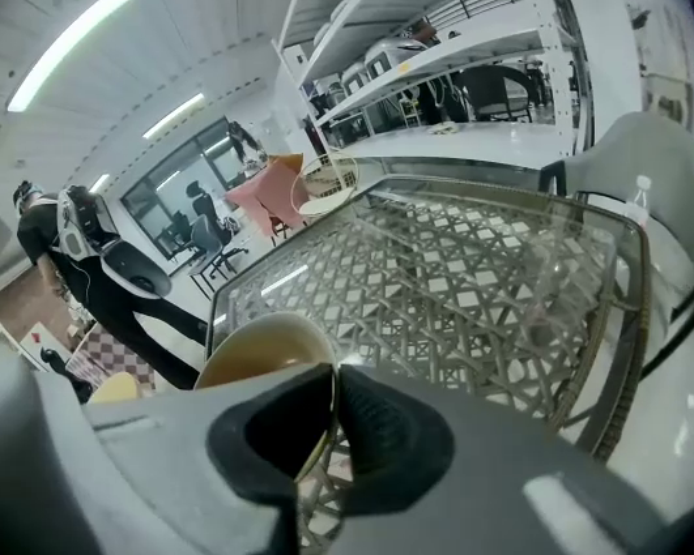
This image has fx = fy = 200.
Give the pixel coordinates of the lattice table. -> (x=467, y=280)
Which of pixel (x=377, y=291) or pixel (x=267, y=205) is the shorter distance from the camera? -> pixel (x=377, y=291)
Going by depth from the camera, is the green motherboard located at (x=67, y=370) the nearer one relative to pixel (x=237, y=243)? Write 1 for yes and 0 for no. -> can't see any green motherboard
